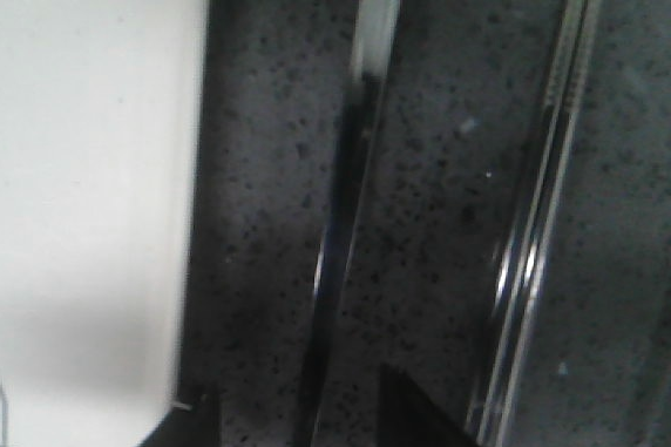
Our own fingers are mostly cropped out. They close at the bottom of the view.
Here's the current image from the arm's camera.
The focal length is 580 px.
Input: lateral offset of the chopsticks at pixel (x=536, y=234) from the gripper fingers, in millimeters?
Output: Close to 54 mm to the right.
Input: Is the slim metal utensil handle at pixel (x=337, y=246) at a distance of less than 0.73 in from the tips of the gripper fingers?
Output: nope
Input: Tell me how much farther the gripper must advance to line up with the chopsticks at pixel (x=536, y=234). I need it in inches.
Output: Estimated 1.3 in.
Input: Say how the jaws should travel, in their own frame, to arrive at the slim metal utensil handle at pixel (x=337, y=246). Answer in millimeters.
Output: You'd move 7 mm to the right, 29 mm up and 29 mm forward.
